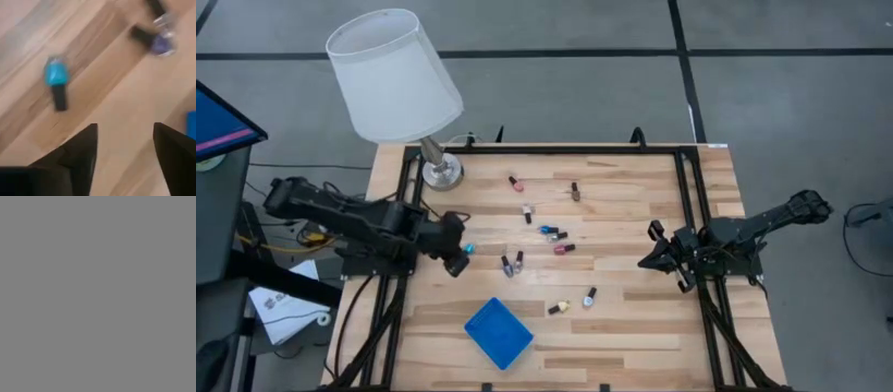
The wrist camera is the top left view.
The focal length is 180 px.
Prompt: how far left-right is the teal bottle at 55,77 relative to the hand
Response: Left by 74 mm

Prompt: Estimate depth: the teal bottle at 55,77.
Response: 199 mm

